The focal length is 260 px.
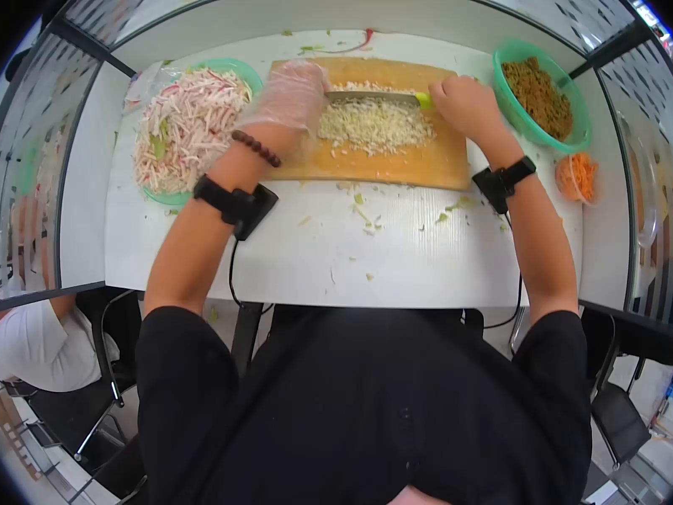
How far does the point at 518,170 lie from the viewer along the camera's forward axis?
0.799 feet

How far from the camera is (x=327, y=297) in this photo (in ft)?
1.219

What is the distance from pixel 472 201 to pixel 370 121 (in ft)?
0.633

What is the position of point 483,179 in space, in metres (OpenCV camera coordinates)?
(0.210, -0.108, 0.318)

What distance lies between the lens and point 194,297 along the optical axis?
0.248 metres

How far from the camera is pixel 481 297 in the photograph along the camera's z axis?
1.188 ft

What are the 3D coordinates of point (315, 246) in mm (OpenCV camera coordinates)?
(-30, -9, 369)

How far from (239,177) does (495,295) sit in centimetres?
40.2

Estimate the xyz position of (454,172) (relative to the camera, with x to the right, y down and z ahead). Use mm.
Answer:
(172, -120, 341)

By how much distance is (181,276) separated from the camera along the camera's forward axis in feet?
0.741

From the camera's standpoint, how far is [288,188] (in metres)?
0.365

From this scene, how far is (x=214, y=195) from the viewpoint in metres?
0.234

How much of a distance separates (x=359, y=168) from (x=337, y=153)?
38mm

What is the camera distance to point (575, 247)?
34.0cm

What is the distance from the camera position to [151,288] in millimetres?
229

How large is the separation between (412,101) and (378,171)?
121 millimetres

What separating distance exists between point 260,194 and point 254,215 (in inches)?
1.05

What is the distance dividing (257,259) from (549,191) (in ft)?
1.722
